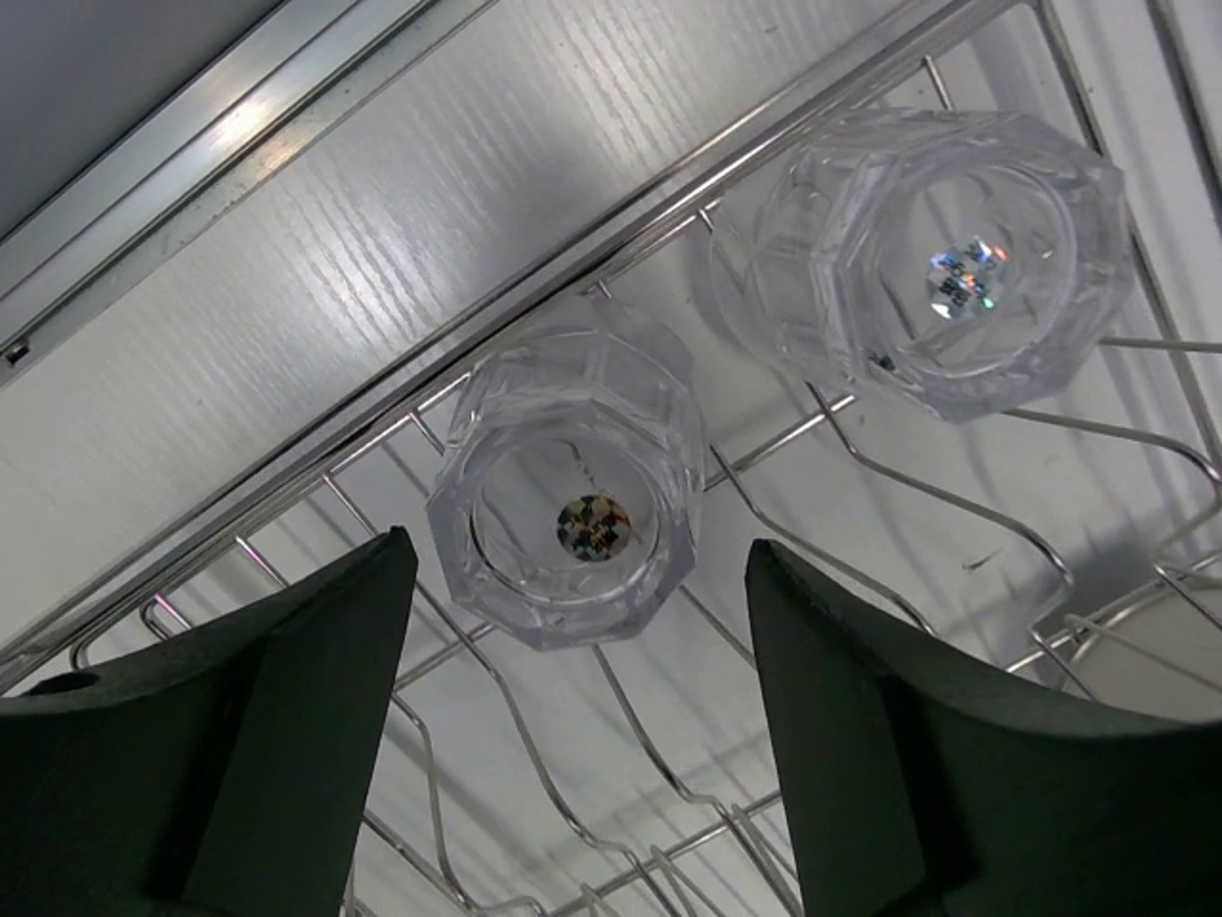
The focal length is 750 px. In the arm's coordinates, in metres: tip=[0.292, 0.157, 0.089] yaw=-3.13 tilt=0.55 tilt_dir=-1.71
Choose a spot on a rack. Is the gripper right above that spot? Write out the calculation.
Rack: pixel (659, 877)
Spot straight below the gripper: (578, 552)
Gap right in the image ≈ 0.034 m
Gap up in the image ≈ -0.187 m
Image right, in the arm's axes = (cos(yaw), sin(yaw)) = (cos(-3.13), sin(-3.13)) = (-1.000, -0.012)
Image up, in the arm's axes = (-sin(yaw), cos(yaw)) = (0.012, -1.000)
Move = gap right × image right + gap up × image up = 0.034 × (-1.000, -0.012) + (-0.187) × (0.012, -1.000) = (-0.036, 0.187) m
New position = tip + move = (0.292, 0.157) + (-0.036, 0.187) = (0.256, 0.344) m
Distance to move = √((-0.036)² + 0.187²) = 0.190 m
Lined up (within 0.02 m)? 0.190 ≥ 0.02, so no
